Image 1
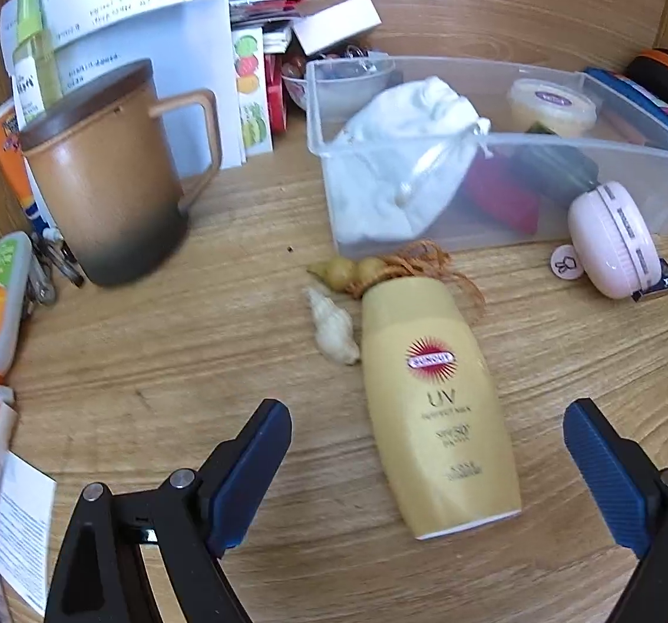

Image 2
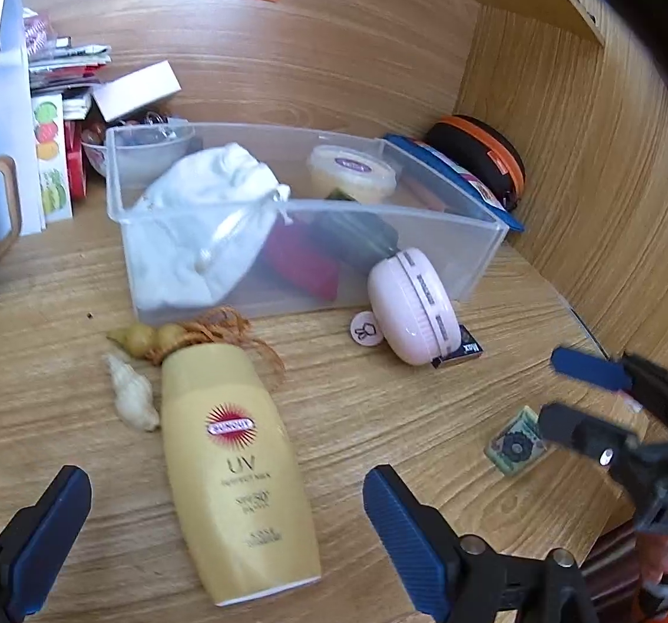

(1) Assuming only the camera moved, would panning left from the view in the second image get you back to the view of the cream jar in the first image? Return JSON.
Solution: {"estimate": "yes"}
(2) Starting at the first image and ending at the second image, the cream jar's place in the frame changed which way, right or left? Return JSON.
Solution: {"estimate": "left"}
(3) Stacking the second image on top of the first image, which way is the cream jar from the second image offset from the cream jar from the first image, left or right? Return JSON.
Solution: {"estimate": "left"}
